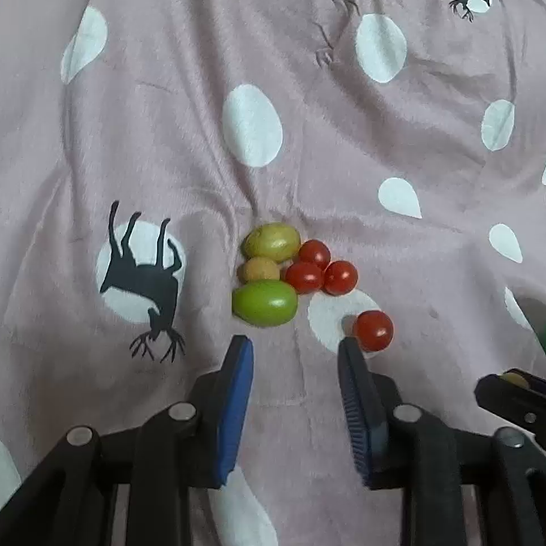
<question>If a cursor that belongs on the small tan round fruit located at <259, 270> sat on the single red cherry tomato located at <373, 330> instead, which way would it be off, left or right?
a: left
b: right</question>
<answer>b</answer>
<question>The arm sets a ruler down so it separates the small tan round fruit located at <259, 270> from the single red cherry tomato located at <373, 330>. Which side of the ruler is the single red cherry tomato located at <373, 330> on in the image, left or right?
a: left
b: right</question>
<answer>b</answer>
